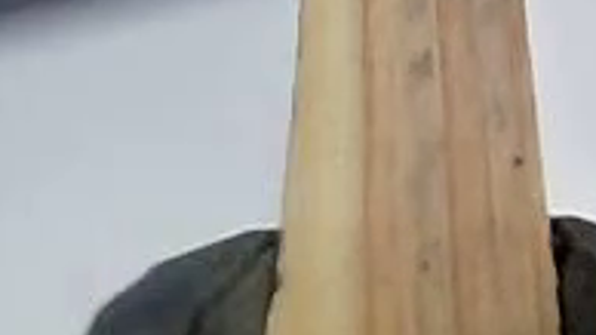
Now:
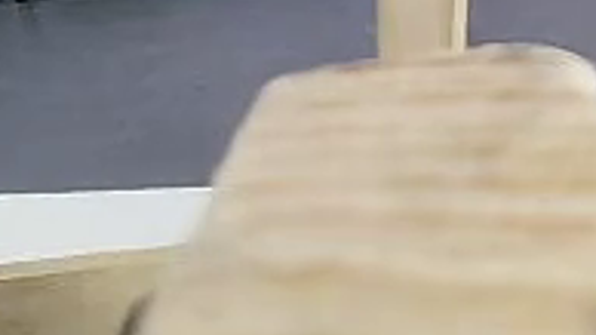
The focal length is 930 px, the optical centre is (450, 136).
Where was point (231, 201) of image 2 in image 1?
on the gripper
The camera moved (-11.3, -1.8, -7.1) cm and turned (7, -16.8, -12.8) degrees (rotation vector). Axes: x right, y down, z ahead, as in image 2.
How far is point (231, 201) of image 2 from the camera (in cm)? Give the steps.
In image 1: it moves with the camera, so can't triangulate
Estimated depth ~ 6.6 cm
